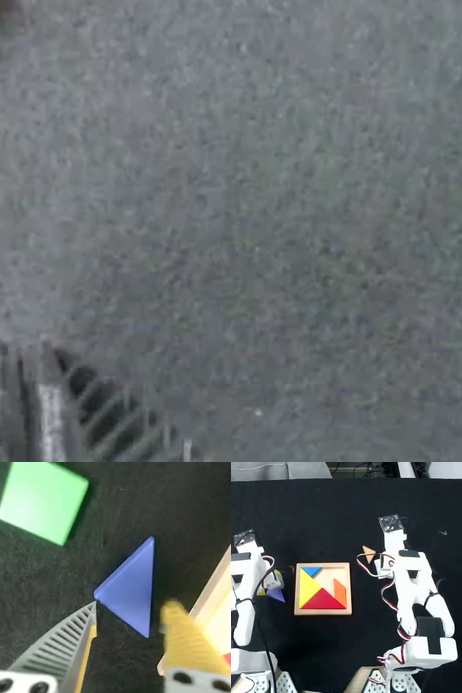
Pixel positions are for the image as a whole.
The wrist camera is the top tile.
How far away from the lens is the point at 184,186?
13.5 cm

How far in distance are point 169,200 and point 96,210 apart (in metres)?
0.01

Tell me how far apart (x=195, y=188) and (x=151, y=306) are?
0.02 m

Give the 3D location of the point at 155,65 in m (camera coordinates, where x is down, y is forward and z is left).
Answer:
(-0.025, 0.132, 0.011)

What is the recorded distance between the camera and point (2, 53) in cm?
12.7

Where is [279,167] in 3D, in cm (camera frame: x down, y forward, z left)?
(-1.0, 13.8, -0.7)

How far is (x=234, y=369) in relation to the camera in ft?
0.46

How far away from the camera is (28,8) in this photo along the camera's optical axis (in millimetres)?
127

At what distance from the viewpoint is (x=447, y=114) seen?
0.463ft

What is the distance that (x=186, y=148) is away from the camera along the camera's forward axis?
0.441 ft

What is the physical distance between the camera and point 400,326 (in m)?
0.14

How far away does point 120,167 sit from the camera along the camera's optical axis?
0.436ft

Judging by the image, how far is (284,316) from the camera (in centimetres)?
14.1

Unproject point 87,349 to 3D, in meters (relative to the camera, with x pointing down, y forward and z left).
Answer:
(0.018, 0.136, 0.022)

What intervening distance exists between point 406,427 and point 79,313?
55 millimetres

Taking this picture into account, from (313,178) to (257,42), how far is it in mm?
22

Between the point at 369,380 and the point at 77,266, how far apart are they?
0.162 feet
